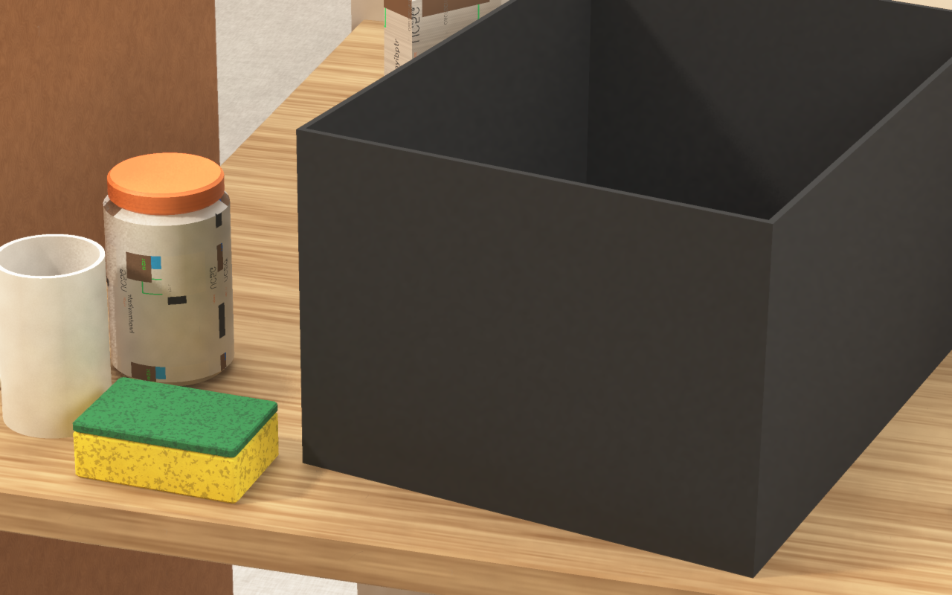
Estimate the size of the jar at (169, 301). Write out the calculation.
Real size ≈ 15.1 cm
Opposite edges: (165, 153), (172, 384)
Size in the image = √((172 − 165)² + (384 − 153)²) = 231 px
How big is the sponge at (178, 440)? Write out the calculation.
Real size ≈ 12.7 cm
Opposite edges: (73, 423), (277, 456)
Size in the image = √((277 − 73)² + (456 − 423)²) = 207 px
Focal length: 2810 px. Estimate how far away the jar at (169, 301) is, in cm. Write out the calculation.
Depth = focal length × real size / size in the image = 2810 × 15.1 / 231 = 183.7 cm
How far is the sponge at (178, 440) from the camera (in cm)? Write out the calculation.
Depth = focal length × real size / size in the image = 2810 × 12.7 / 207 = 172.4 cm
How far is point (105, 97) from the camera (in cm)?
234.5
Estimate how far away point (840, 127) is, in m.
1.926
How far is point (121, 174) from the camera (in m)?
1.807
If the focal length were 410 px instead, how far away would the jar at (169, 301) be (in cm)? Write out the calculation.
Depth = focal length × real size / size in the image = 410 × 15.1 / 231 = 26.8 cm
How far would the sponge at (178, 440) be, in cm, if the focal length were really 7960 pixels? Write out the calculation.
Depth = focal length × real size / size in the image = 7960 × 12.7 / 207 = 488.4 cm
